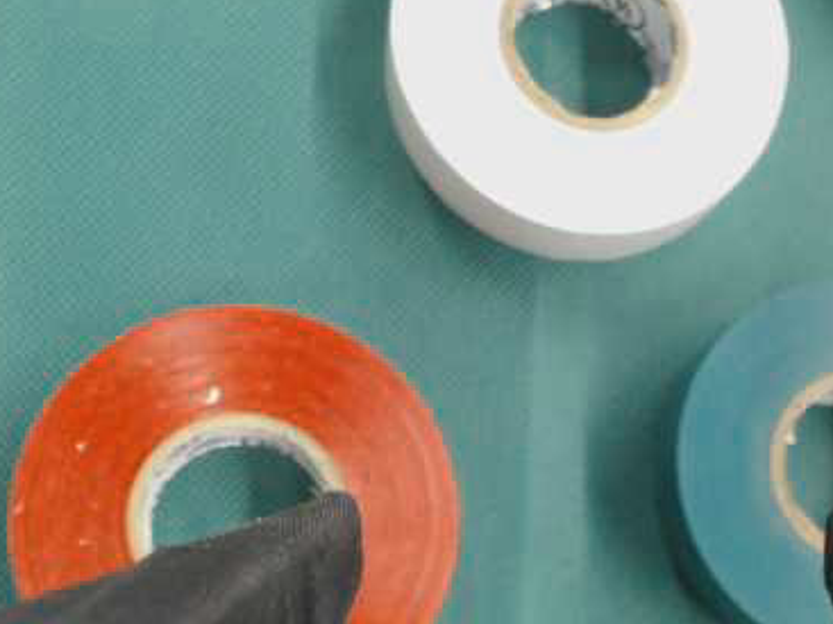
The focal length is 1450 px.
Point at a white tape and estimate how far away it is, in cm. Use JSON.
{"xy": [559, 184], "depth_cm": 26.7}
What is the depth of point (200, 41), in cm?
27.4
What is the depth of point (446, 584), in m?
0.251
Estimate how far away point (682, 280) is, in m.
0.288
